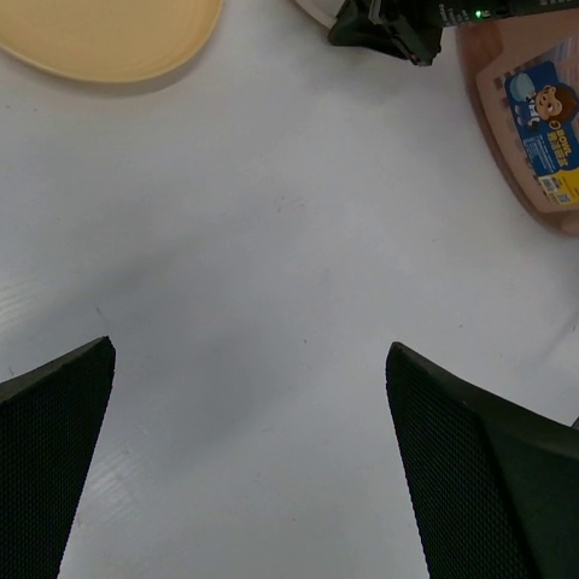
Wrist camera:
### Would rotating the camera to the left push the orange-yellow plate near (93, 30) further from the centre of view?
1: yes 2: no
2

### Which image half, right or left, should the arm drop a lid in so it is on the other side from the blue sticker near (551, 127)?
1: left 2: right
1

